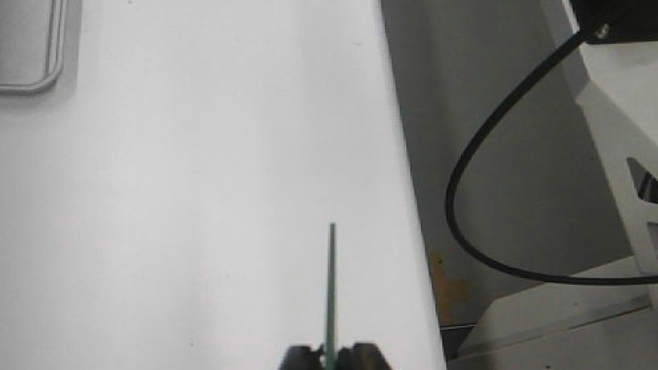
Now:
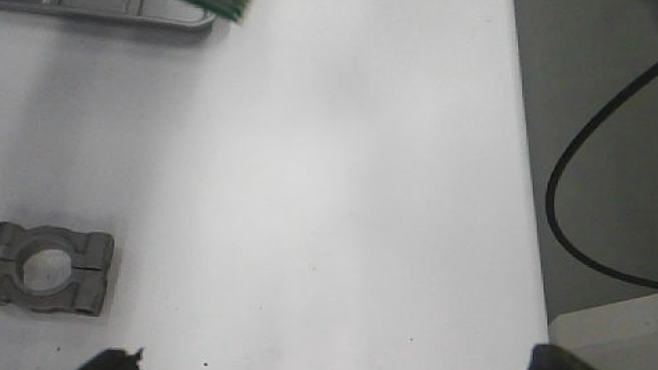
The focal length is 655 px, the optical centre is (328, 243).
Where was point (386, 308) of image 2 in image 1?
out of view
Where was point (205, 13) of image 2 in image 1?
[46, 73]
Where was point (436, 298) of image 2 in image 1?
hidden
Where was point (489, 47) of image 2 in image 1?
[360, 72]
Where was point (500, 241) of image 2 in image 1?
[387, 284]
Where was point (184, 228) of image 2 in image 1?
[40, 320]
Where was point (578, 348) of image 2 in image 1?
[514, 335]
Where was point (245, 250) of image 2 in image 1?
[111, 336]
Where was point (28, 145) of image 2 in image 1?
out of view
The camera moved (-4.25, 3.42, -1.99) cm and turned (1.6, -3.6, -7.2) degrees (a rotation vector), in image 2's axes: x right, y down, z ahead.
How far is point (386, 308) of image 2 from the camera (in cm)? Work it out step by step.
In image 1: out of view, so can't triangulate
Estimated depth ≈ 31.2 cm
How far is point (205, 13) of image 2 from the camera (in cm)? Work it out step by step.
In image 1: (46, 73)
Lens distortion: small
Without the rotation = (46, 73) rotated by (-1.6, 3.6, 7.2) degrees = (117, 66)
Disparity in x = 117 − 205 = -88 px
Pixels from centre = 117 − 328 = -211 px
Depth = (focal length × move right − pixels from centre × move ahead) ÷ disparity = (655 × (-4.25) − (-211) × (-1.99)) ÷ (-88) = (-2783.75 − 419.89) ÷ (-88) = -3203.64 ÷ (-88) = 36.4 cm
